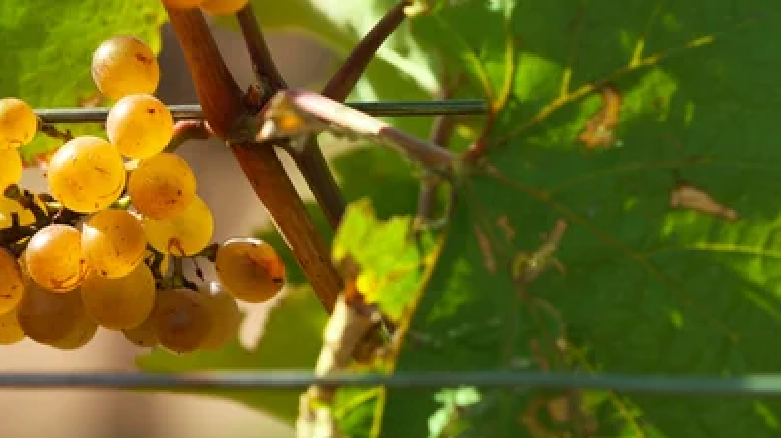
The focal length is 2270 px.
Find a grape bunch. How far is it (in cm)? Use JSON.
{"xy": [87, 227], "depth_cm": 42.8}
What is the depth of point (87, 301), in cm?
43.3
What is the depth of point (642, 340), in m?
0.404
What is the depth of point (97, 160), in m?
0.427
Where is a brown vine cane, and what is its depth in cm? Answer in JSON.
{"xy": [210, 57], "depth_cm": 42.8}
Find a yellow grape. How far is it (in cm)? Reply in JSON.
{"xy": [87, 174], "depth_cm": 42.7}
